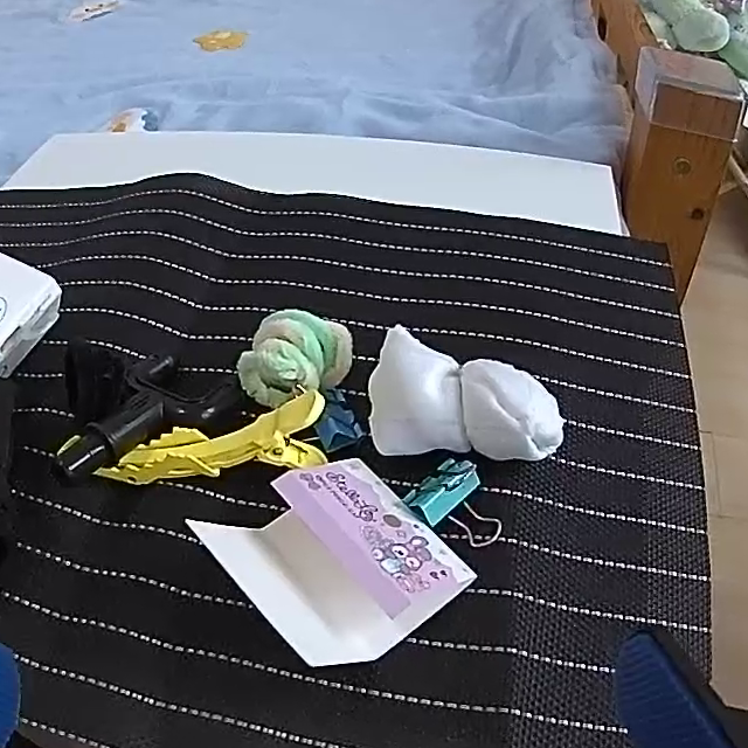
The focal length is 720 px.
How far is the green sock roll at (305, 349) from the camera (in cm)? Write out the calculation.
Physical size ≈ 4.7 cm
Edges: (236, 372), (351, 335)
Size in pixels = √((351 - 236)² + (372 - 335)²) = 121 px
Depth = focal length · physical size / size in pixels = 720 · 4.7 / 121 = 28.0 cm
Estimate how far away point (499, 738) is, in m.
0.199
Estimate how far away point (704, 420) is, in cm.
86.8
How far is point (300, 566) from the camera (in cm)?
23.4
